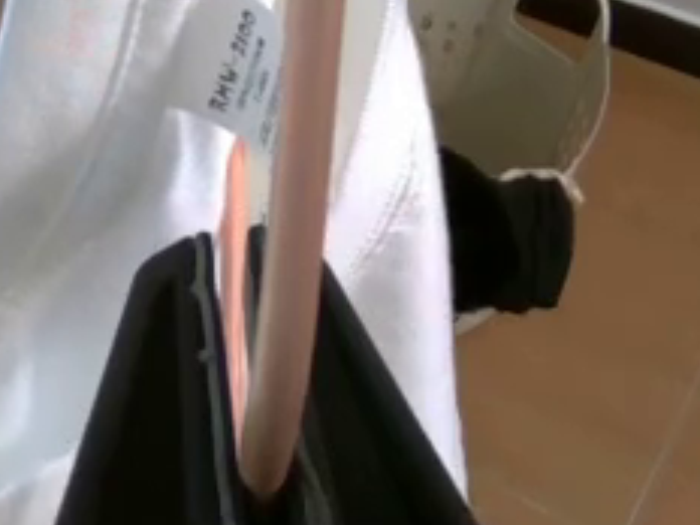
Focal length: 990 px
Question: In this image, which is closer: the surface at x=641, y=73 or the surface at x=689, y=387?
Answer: the surface at x=689, y=387

